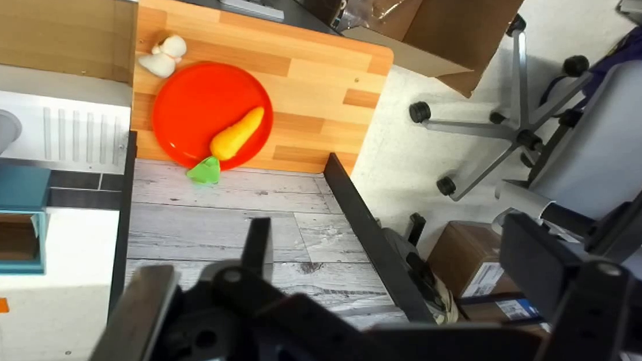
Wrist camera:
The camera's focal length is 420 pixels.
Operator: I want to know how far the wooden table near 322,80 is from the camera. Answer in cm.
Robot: About 68.7 centimetres.
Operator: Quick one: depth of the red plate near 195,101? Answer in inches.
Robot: I'd say 25.4 inches.
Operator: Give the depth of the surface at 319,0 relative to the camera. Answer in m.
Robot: Roughly 0.854 metres from the viewpoint.
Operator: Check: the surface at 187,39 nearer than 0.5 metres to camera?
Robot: no
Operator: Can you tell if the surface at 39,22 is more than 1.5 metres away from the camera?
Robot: no
